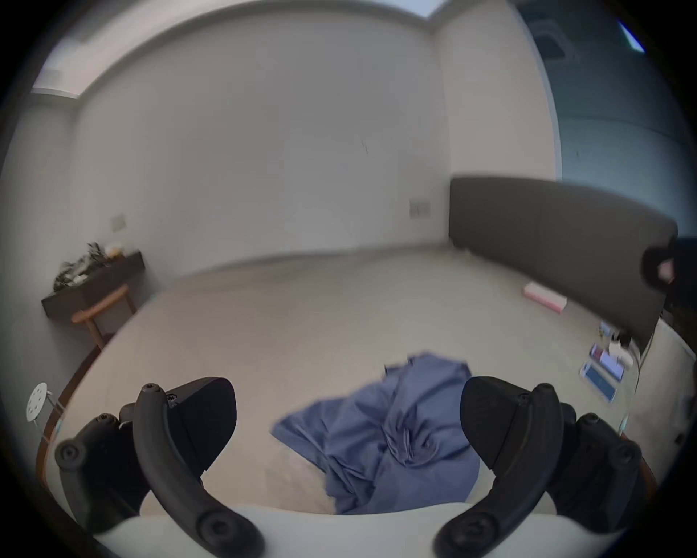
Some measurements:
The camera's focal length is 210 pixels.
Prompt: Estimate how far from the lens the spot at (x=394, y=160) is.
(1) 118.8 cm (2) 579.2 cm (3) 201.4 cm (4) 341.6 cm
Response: (1) 118.8 cm

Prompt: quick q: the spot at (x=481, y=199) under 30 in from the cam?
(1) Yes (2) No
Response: (2) No

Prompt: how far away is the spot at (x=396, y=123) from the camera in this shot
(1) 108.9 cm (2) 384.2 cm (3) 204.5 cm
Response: (1) 108.9 cm

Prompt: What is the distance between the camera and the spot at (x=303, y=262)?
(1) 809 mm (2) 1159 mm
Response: (2) 1159 mm

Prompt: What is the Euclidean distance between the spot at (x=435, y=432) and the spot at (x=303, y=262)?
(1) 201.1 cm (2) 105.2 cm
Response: (2) 105.2 cm

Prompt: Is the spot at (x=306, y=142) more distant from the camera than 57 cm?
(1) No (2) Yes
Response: (2) Yes

